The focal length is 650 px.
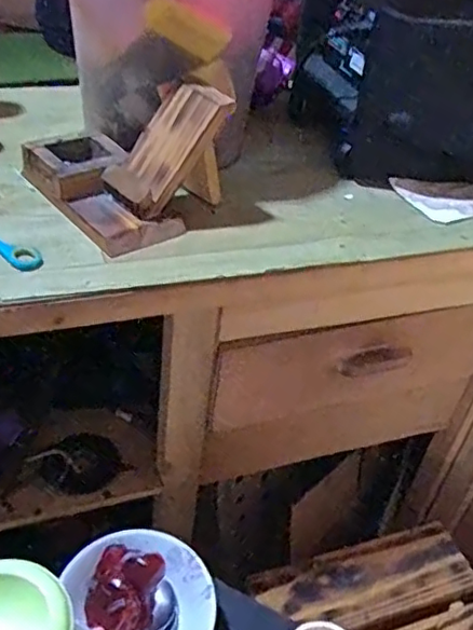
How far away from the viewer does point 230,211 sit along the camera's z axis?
76.1 cm

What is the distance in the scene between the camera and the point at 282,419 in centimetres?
85.2

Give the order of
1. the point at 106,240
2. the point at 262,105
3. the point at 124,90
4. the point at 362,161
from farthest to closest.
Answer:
1. the point at 262,105
2. the point at 362,161
3. the point at 124,90
4. the point at 106,240

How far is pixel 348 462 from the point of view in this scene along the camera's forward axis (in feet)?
3.44

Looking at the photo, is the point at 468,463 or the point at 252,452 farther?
the point at 468,463

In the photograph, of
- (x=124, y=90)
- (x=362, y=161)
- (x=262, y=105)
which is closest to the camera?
(x=124, y=90)

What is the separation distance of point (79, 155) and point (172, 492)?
44.0cm

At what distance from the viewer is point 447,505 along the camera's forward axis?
3.535 feet

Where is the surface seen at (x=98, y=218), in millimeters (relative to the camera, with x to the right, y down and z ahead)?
(-148, -104, 693)

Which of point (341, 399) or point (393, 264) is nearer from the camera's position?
point (393, 264)

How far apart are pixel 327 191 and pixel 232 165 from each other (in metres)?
0.13

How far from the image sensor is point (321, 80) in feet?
2.90

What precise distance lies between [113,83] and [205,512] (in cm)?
62.0

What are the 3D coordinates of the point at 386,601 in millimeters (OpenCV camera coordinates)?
(195, 374, 862)

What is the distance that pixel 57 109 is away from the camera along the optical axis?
101.5 centimetres

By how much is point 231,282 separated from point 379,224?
21.5 centimetres

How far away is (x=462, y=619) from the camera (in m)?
0.86

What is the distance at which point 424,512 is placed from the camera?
3.598 feet

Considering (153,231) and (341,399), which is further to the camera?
(341,399)

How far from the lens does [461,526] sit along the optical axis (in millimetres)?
1061

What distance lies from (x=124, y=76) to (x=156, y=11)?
0.10 meters

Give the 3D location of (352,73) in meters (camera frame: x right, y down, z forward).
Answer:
(0.154, -0.320, 0.857)

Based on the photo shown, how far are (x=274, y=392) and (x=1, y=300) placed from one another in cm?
34.7
